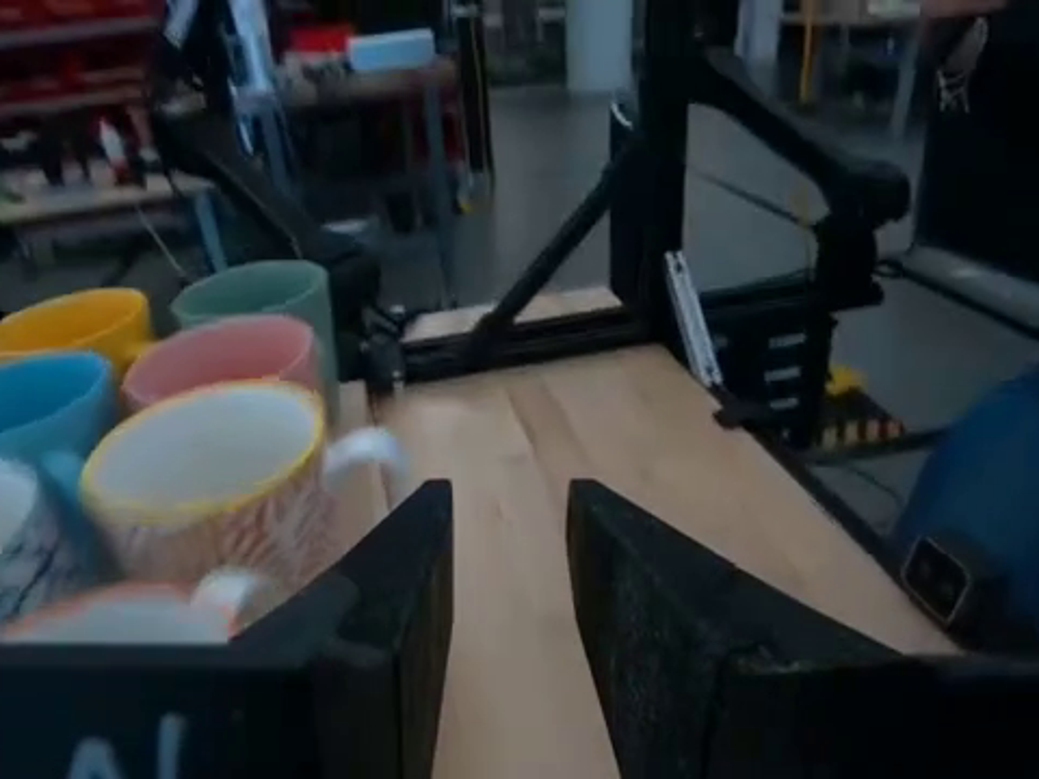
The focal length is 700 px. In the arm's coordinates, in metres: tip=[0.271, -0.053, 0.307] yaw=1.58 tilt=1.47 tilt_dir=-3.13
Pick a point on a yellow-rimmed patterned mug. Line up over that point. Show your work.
Yellow-rimmed patterned mug: at (208, 477)
Going straight down, the gripper lands: below the picture
Offset right in the picture ≈ -0.103 m
Offset up in the picture ≈ 0.119 m
Picture right, in the arm's axes = (cos(yaw), sin(yaw)) = (cos(1.58), sin(1.58)) = (-0.009, 1.000)
Picture up, in the arm's axes = (-sin(yaw), cos(yaw)) = (-1.000, -0.009)
Move = offset right × picture right + offset up × picture up = -0.103 × (-0.009, 1.000) + 0.119 × (-1.000, -0.009) = (-0.118, -0.104) m
Target = tip + move = (0.271, -0.053) + (-0.118, -0.104) = (0.153, -0.157) m
Distance to move = √((-0.118)² + (-0.104)²) = 0.157 m
Lined up before moving (within 0.02 m)? 0.157 ≥ 0.02, so no
